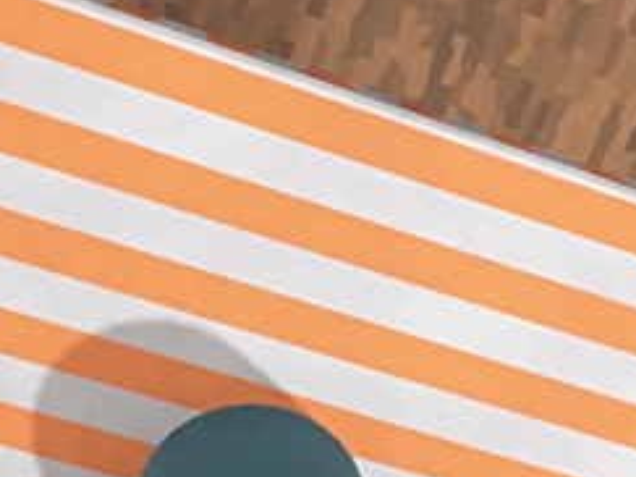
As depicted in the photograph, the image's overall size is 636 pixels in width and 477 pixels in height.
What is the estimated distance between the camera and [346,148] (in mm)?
344

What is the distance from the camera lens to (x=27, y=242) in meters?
0.348

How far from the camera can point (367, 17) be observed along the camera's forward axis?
117.0 centimetres

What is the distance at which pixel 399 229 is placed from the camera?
0.351 meters

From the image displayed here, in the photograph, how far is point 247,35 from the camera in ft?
3.839

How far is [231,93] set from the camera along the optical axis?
13.29 inches
